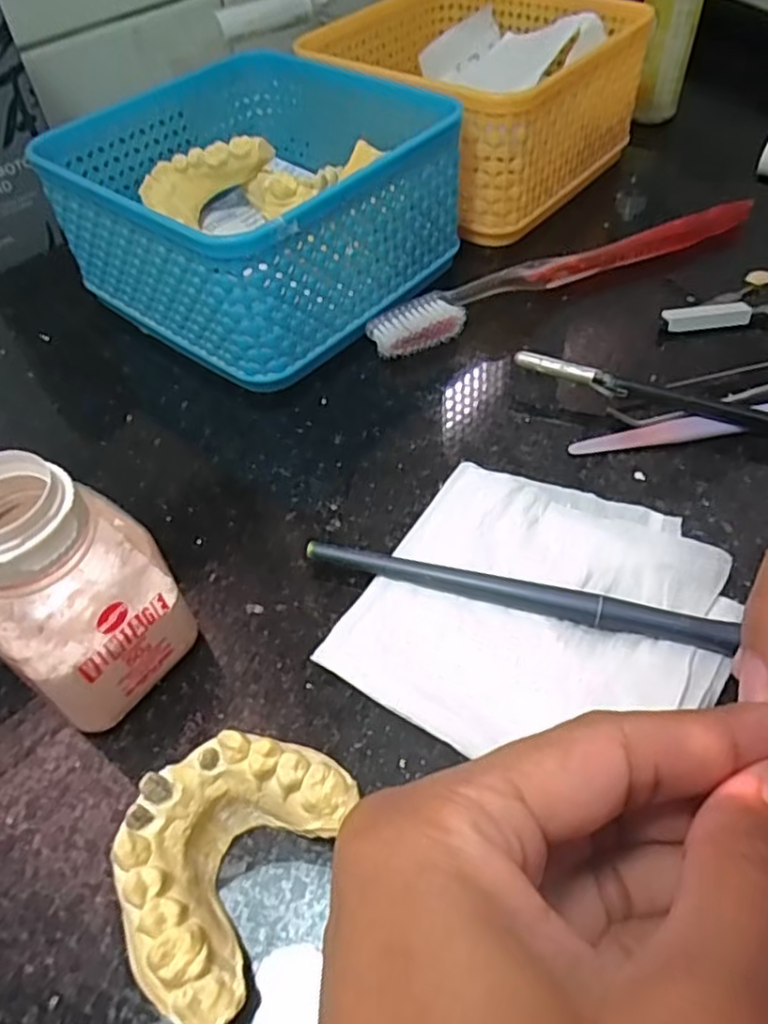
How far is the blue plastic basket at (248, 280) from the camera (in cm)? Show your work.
Opposite edges: (26, 160), (459, 160)
Physical size parallel to the image plane ≈ 18.2 cm
Size in pixels = 459 - 26 = 433 px
Focal length ≈ 690 px
Distance = focal length · physical size / size in pixels = 690 · 18.2 / 433 = 29.0 cm
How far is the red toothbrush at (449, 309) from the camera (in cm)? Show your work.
Opposite edges: (368, 339), (750, 212)
Physical size parallel to the image plane ≈ 17.1 cm
Size in pixels = √((750 - 368)² + (339 - 212)²) = 403 px
Distance = focal length · physical size / size in pixels = 690 · 17.1 / 403 = 29.3 cm
